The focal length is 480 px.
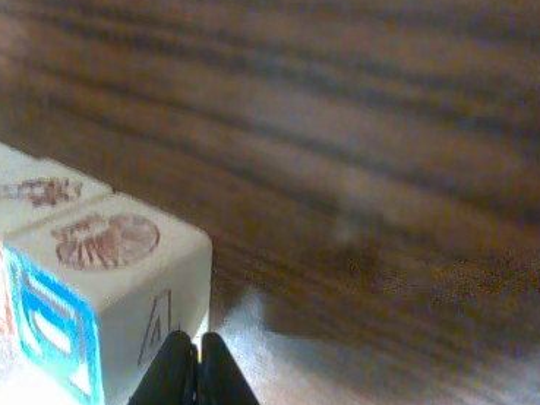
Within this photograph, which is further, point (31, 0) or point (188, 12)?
point (31, 0)

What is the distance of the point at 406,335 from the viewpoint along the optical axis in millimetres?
81

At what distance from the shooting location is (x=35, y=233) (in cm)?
9.1

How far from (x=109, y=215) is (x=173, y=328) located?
2.8cm

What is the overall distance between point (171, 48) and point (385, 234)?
0.050 meters

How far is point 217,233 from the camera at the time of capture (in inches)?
3.79

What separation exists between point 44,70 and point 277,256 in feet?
0.243

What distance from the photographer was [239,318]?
3.99 inches

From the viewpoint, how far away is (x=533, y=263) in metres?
0.067

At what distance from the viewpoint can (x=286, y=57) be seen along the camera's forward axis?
0.245ft

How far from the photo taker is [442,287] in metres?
0.075

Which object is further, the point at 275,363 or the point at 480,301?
the point at 275,363

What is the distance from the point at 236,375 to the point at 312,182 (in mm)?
33

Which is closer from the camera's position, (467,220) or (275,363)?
(467,220)

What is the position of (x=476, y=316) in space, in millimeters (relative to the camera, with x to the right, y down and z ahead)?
(29, 16, 74)

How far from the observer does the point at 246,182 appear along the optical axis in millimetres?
87

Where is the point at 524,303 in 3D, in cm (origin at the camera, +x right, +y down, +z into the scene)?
(3.3, 1.3, 6.9)

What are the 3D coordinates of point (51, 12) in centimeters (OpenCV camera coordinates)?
(-5.0, -4.4, 10.1)

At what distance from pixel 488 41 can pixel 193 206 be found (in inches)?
2.32

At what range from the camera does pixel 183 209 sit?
0.099m
